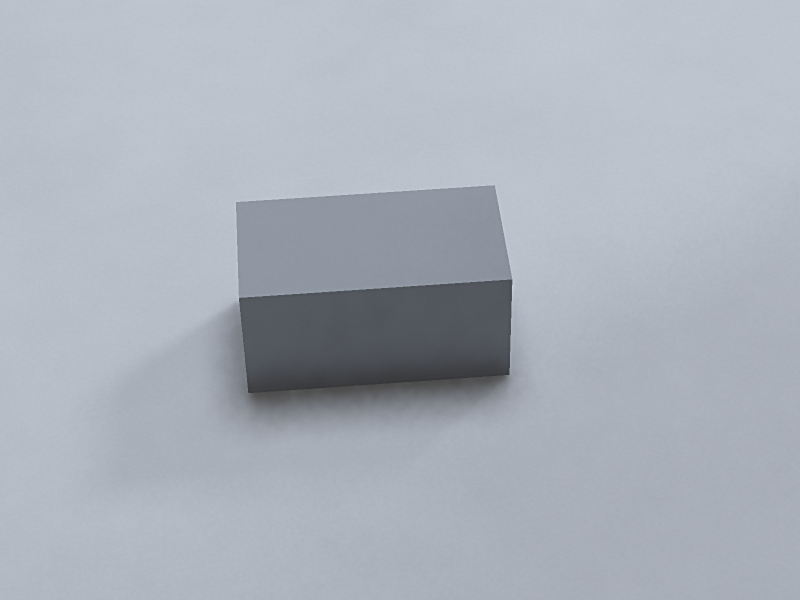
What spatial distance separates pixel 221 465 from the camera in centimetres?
42.0

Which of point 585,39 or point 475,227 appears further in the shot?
point 585,39

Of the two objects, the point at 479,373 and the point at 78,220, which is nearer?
the point at 479,373

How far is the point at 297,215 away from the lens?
436 millimetres

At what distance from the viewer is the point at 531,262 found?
467 millimetres

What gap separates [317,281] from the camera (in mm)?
420

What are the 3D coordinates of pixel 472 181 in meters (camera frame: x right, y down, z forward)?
(0.018, -0.030, 0.491)

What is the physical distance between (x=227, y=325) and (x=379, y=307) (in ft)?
0.16

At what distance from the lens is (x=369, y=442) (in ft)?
1.39

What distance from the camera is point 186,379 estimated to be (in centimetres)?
44.0

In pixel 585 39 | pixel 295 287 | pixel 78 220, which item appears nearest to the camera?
pixel 295 287

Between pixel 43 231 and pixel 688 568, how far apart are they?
184mm

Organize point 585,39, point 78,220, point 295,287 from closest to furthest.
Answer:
point 295,287
point 78,220
point 585,39

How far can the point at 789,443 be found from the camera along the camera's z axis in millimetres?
422

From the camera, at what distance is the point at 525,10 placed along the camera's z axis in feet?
1.79

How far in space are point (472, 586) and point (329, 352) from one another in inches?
2.60

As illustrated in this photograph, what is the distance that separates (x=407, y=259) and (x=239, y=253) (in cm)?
3.7

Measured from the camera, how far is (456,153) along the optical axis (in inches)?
19.65

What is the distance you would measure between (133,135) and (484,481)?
0.496 ft

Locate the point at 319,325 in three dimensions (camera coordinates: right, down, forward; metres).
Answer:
(-0.018, 0.006, 0.424)

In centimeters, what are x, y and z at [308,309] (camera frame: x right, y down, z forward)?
(-2.0, 0.2, 42.0)

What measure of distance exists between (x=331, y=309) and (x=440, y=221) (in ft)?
0.11

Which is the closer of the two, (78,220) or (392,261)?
(392,261)
